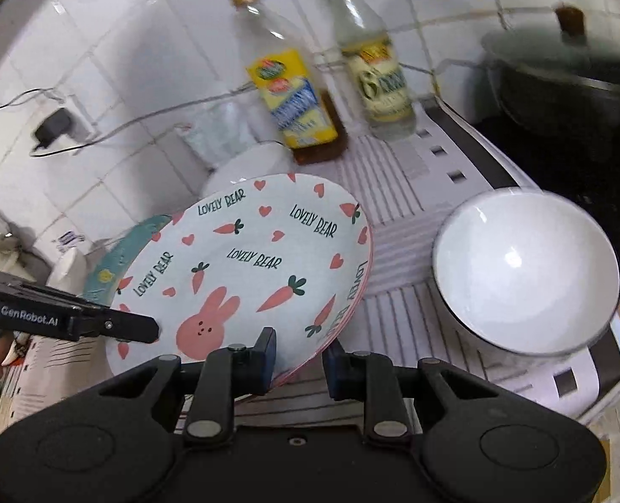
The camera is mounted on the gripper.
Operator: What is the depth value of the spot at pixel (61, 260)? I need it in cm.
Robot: About 51.0 cm.
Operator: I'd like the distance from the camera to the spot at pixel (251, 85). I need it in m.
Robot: About 0.403 m.
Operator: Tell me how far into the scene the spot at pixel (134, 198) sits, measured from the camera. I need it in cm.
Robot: About 52.0 cm.
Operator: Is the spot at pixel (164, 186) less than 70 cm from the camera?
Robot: Yes.
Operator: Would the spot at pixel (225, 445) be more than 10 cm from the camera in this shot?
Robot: No.
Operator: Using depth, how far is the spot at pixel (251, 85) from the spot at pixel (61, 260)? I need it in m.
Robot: About 0.512 m.
